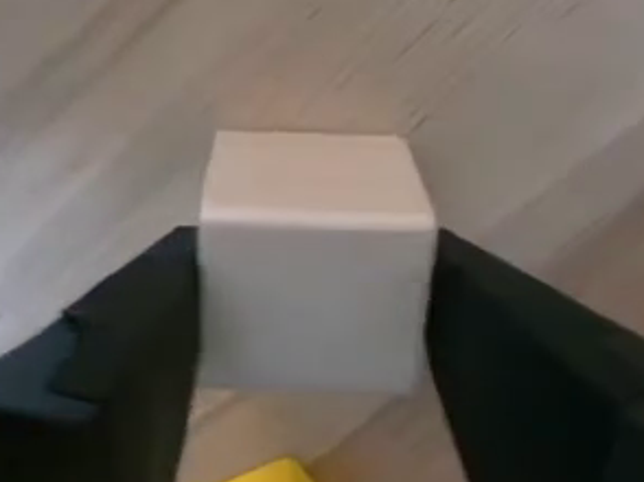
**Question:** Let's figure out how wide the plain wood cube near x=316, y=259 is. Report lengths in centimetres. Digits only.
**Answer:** 3.1

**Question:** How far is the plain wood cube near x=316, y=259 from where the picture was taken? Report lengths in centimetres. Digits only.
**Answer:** 9.5

